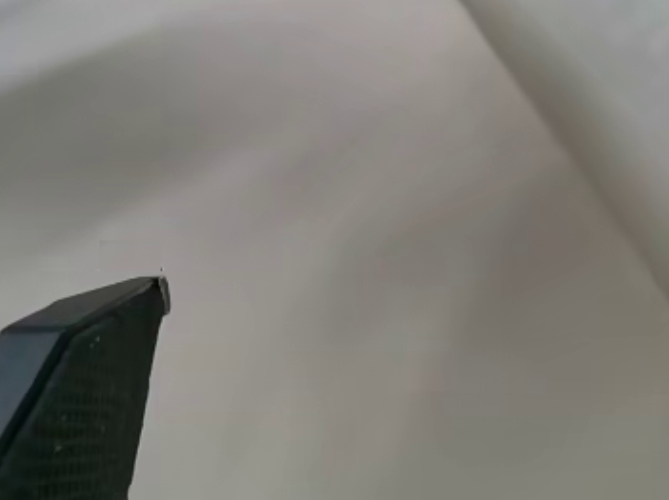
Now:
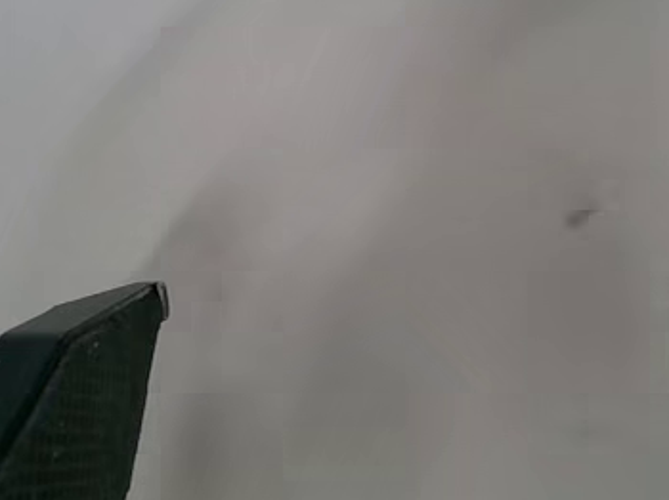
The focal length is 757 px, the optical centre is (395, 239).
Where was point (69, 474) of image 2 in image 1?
on the gripper
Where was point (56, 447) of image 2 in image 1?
on the gripper
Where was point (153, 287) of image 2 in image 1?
on the gripper
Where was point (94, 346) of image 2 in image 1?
on the gripper
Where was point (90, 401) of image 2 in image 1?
on the gripper
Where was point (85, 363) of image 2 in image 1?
on the gripper
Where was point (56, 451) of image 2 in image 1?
on the gripper
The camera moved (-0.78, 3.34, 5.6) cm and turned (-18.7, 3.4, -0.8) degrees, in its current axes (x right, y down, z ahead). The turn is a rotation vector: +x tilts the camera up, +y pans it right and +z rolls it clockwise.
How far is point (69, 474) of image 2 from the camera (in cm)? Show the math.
In image 1: it moves with the camera, so can't triangulate
Depth by eye ~ 7.1 cm
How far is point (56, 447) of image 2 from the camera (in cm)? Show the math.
In image 1: it moves with the camera, so can't triangulate
Depth by eye ~ 6.8 cm
